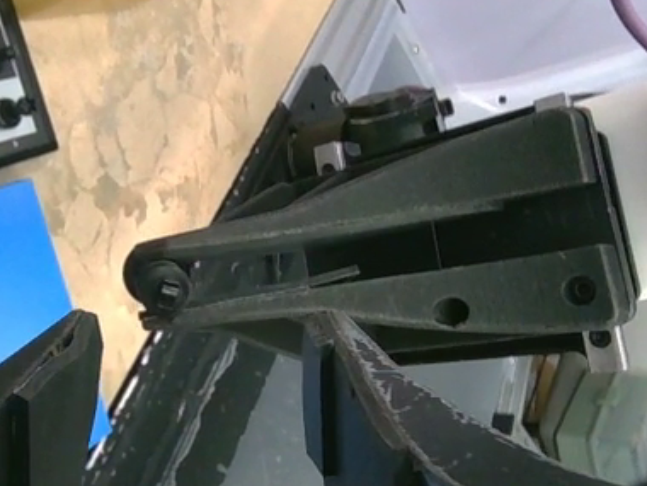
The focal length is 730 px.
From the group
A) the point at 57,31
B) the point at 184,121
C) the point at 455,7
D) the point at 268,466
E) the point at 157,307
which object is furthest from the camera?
the point at 455,7

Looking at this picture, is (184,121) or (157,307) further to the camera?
(184,121)

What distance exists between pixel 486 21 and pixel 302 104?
0.937 ft

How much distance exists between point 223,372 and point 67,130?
20.9cm

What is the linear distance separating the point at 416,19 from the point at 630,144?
0.680 metres

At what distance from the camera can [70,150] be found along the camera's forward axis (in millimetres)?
447

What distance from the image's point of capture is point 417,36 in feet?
2.832

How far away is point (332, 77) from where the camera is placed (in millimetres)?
699

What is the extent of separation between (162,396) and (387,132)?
0.246 meters

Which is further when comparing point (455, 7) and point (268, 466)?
point (455, 7)

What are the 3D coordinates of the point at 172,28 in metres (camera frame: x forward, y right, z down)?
(0.534, -0.114, -0.161)

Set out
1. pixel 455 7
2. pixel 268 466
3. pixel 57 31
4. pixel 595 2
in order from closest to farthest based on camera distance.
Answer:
pixel 57 31
pixel 268 466
pixel 595 2
pixel 455 7

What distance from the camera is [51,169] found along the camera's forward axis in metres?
0.435

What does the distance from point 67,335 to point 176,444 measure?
395mm

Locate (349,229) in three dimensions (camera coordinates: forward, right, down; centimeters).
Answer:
(19.9, 0.6, -0.4)

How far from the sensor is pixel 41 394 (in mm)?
96

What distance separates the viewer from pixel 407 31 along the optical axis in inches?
33.33

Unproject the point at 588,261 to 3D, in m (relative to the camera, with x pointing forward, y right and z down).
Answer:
(0.196, 0.067, 0.004)

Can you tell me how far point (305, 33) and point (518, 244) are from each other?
1.699 ft

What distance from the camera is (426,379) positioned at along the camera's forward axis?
0.802 metres

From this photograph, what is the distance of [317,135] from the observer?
1.974 ft

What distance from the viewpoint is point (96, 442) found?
425mm
